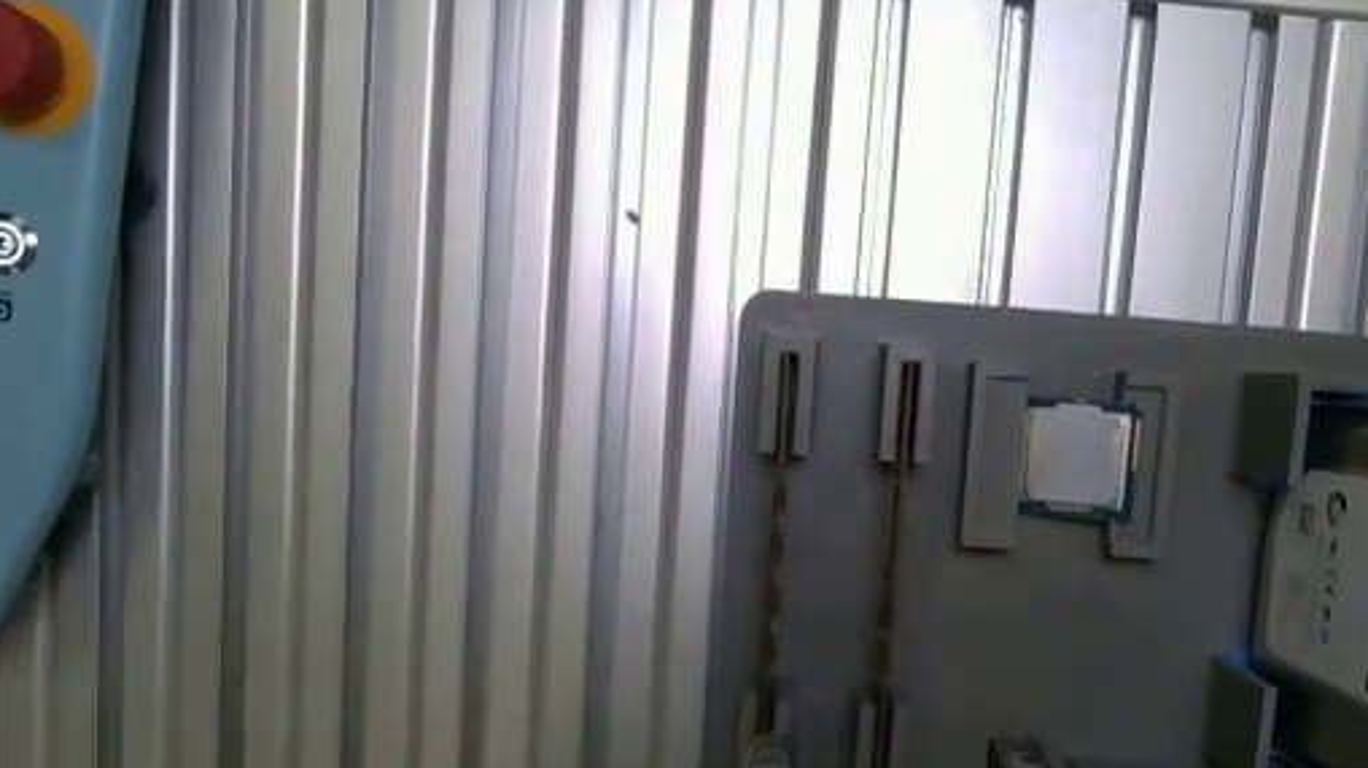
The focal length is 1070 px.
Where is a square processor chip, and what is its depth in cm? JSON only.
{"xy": [1081, 454], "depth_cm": 33.0}
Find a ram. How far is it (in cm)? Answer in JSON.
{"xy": [892, 583], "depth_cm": 33.7}
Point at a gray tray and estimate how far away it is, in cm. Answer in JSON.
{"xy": [1030, 637], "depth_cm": 34.3}
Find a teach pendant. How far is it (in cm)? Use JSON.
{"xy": [33, 230], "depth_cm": 30.2}
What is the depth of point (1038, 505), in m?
0.336
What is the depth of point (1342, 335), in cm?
33.9
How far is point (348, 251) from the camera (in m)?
0.335
